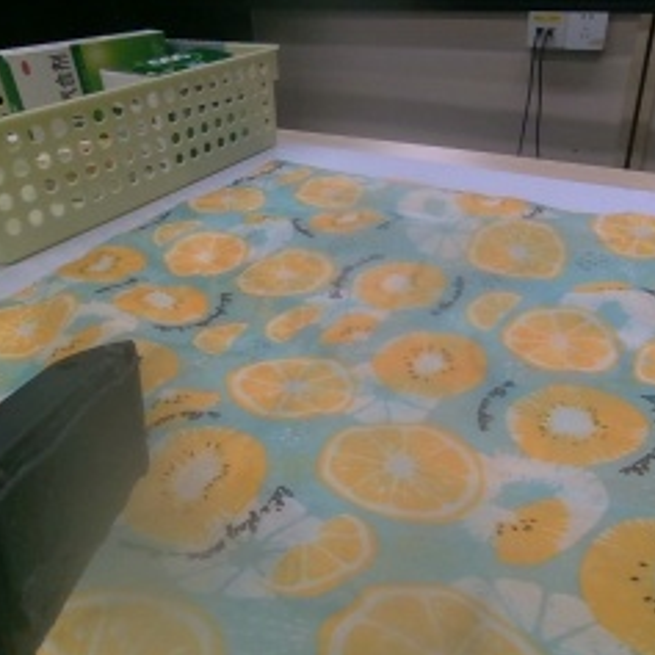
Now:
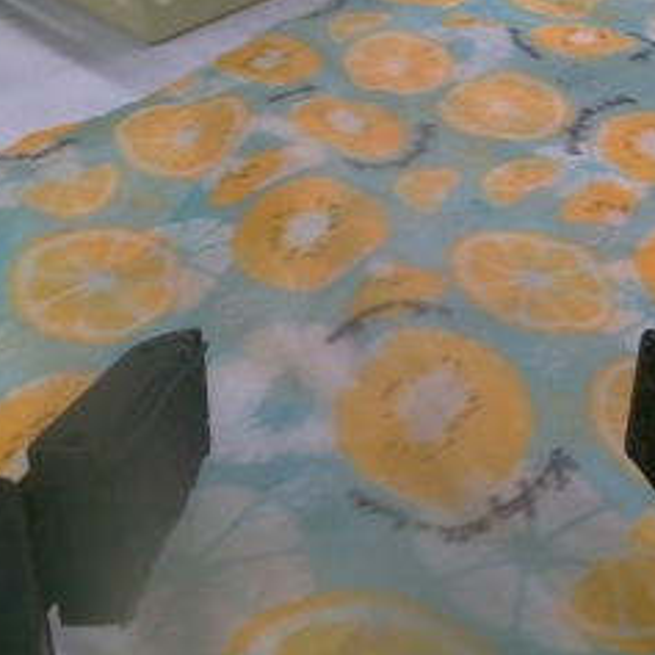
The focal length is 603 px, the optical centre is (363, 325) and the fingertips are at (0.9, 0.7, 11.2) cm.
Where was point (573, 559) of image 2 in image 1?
[277, 550]
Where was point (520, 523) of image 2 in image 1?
[245, 537]
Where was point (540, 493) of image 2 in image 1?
[263, 515]
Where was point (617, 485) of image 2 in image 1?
[323, 501]
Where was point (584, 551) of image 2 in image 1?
[286, 543]
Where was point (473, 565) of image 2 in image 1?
[205, 567]
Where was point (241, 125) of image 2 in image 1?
[71, 312]
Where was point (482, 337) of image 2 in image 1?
[241, 427]
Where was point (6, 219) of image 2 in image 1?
out of view
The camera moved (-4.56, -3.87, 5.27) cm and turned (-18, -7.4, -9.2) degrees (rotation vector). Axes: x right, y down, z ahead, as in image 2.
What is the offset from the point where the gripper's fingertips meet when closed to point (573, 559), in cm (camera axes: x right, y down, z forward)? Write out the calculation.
In image 1: (277, 550)
Lens distortion: small
With the camera's turn undone = (277, 550) rotated by (18, 7.4, 9.2) degrees = (341, 341)
Shift in x = 341 - 573 = -232 px
Pixels from centre = 341 - 363 = -22 px
Depth = (focal length × move right - pixels from centre × move ahead) / shift = (603 × (-4.56) - (-22) × 5.27) / (-232) = (-2749.68 - (-115.94)) / (-232) = -2633.74 / (-232) = 11.4 cm
Right of the camera = (x - centre x) × depth / focal length = (573 - 363) × 11.4 / 603 = 4.0 cm
Down from the camera = (y - centre y) × depth / focal length = (559 - 325) × 11.4 / 603 = 4.4 cm
Offset = (right, down, depth) - fingertips = (4.0, 4.4, 11.4) - (0.9, 0.7, 11.2) = (3.1, 3.7, 0.2) cm
If I closed now, would that point be between the fingertips? no
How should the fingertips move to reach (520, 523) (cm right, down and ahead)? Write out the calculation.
In image 1: (245, 537)
Lens distortion: small
With the camera's turn undone = (245, 537) rotated by (18, 7.4, 9.2) degrees = (313, 324)
Shift in x = 313 - 520 = -207 px
Pixels from centre = 313 - 363 = -50 px
Depth = (focal length × move right - pixels from centre × move ahead) / shift = (603 × (-4.56) - (-50) × 5.27) / (-207) = (-2749.68 - (-263.5)) / (-207) = -2486.18 / (-207) = 12.0 cm
Right of the camera = (x - centre x) × depth / focal length = (520 - 363) × 12.0 / 603 = 3.1 cm
Down from the camera = (y - centre y) × depth / focal length = (523 - 325) × 12.0 / 603 = 3.9 cm
Offset = (right, down, depth) - fingertips = (3.1, 3.9, 12.0) - (0.9, 0.7, 11.2) = (2.2, 3.2, 0.8) cm
If I closed now, would that point be between the fingertips? no
